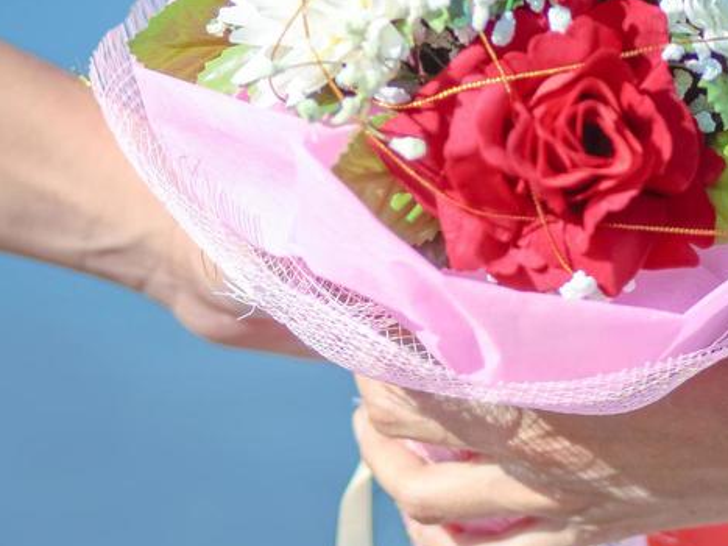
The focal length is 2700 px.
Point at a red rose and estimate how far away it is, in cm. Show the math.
Position in the image: (563, 153)
Opposite edges: (388, 163), (710, 150)
Size in pixels = √((710 − 388)² + (163 − 150)²) = 322 px
Real size ≈ 9.0 cm
Distance from the camera = focal length × real size / size in pixels = 2700 × 9.0 / 322 = 75.5 cm
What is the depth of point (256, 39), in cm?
78.5
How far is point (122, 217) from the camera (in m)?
0.962
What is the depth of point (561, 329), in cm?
77.4
